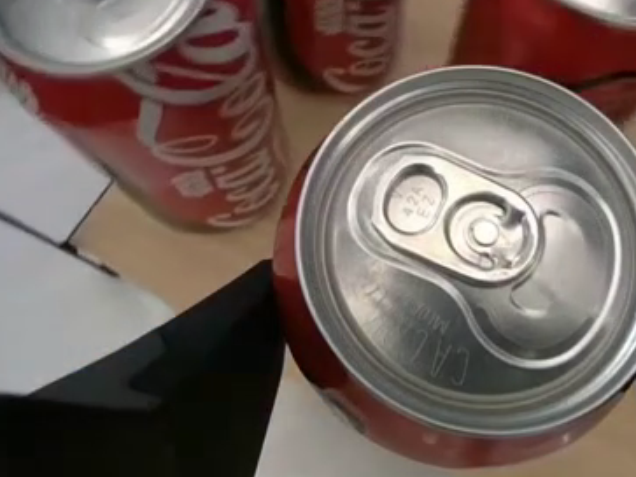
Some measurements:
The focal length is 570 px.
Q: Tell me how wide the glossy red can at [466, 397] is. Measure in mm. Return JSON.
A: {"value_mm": 56}
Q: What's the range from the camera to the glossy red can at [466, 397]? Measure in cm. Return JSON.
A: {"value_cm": 8}
